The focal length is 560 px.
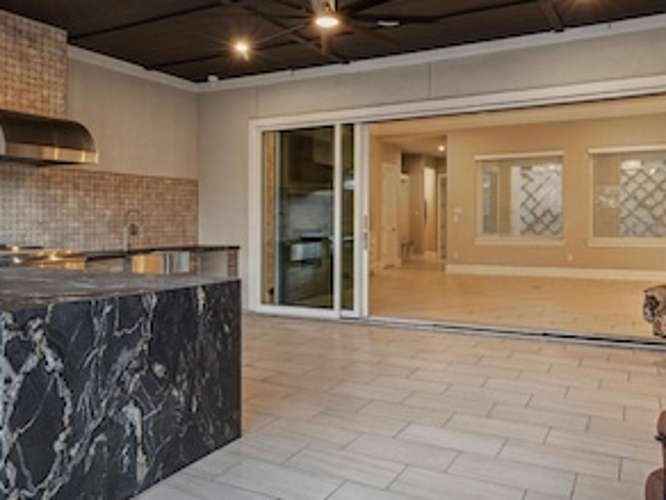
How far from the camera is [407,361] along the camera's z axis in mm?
4598

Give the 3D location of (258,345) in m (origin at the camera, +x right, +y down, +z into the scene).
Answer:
(-0.66, 0.87, 5.26)

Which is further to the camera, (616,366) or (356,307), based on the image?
(356,307)

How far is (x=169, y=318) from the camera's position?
2.65 m

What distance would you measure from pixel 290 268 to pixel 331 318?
892 mm

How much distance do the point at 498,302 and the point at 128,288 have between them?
19.1ft

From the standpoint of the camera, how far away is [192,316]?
2780 millimetres

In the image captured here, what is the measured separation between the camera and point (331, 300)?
6630 millimetres

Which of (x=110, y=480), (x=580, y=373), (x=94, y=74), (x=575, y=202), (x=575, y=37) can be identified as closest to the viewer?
(x=110, y=480)

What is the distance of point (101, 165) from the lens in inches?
241

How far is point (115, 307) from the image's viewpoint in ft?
7.81

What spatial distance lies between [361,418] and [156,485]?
1219mm

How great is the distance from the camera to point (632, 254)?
993 cm

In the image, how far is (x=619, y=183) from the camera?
1008 centimetres

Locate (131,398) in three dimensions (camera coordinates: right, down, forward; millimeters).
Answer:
(-848, 623, 2469)

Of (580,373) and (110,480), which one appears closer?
(110,480)

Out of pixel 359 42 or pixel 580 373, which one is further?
pixel 359 42

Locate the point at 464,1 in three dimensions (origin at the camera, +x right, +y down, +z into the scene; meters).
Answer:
(1.08, -2.03, 4.48)

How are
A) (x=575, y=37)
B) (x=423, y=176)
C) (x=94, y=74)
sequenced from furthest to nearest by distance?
(x=423, y=176)
(x=94, y=74)
(x=575, y=37)

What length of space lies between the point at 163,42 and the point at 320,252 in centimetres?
283

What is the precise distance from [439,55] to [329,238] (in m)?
2.37

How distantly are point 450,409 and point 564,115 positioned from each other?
7958mm

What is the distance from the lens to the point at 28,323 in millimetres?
2055
